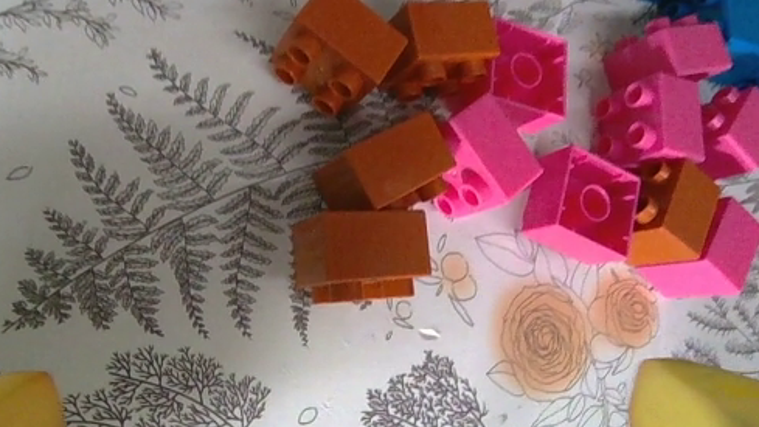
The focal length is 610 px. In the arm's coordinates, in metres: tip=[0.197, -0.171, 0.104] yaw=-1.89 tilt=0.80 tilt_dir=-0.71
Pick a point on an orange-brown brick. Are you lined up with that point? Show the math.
Orange-brown brick: at (339, 48)
Going straight down, the gripper lands at: (229, 374)
Error right in the picture ~ 0.022 m
Error up in the picture ~ 0.092 m
Picture right, in the arm's axes = (cos(yaw), sin(yaw)) = (cos(-1.89), sin(-1.89)) = (-0.314, -0.949)
Picture up, in the arm's axes = (-sin(yaw), cos(yaw)) = (0.949, -0.314)
Move = error right * picture right + error up * picture up = 0.022 * (-0.314, -0.949) + 0.092 * (0.949, -0.314) = (0.080, -0.050) m
Target = tip + move = (0.197, -0.171) + (0.080, -0.050) = (0.277, -0.221) m
Length of the move = sqrt(0.080**2 + (-0.050)**2) = 0.094 m
Lined up (within 0.02 m)? 0.094 >= 0.02, so no
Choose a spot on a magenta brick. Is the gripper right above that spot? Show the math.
Magenta brick: at (494, 170)
Going straight down, the gripper lands at: (229, 374)
Error right in the picture ~ 0.073 m
Error up in the picture ~ 0.059 m
Picture right, in the arm's axes = (cos(yaw), sin(yaw)) = (cos(-1.89), sin(-1.89)) = (-0.314, -0.949)
Picture up, in the arm's axes = (-sin(yaw), cos(yaw)) = (0.949, -0.314)
Move = error right * picture right + error up * picture up = 0.073 * (-0.314, -0.949) + 0.059 * (0.949, -0.314) = (0.033, -0.088) m
Target = tip + move = (0.197, -0.171) + (0.033, -0.088) = (0.230, -0.259) m
Length of the move = sqrt(0.033**2 + (-0.088)**2) = 0.094 m
Lined up (within 0.02 m)? 0.094 >= 0.02, so no
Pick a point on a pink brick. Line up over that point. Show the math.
Pink brick: at (581, 208)
Going straight down, the gripper lands at: (229, 374)
Error right in the picture ~ 0.115 m
Error up in the picture ~ 0.052 m
Picture right, in the arm's axes = (cos(yaw), sin(yaw)) = (cos(-1.89), sin(-1.89)) = (-0.314, -0.949)
Picture up, in the arm's axes = (-sin(yaw), cos(yaw)) = (0.949, -0.314)
Move = error right * picture right + error up * picture up = 0.115 * (-0.314, -0.949) + 0.052 * (0.949, -0.314) = (0.013, -0.125) m
Target = tip + move = (0.197, -0.171) + (0.013, -0.125) = (0.210, -0.296) m
Length of the move = sqrt(0.013**2 + (-0.125)**2) = 0.126 m
Lined up before moving (within 0.02 m)? 0.126 >= 0.02, so no
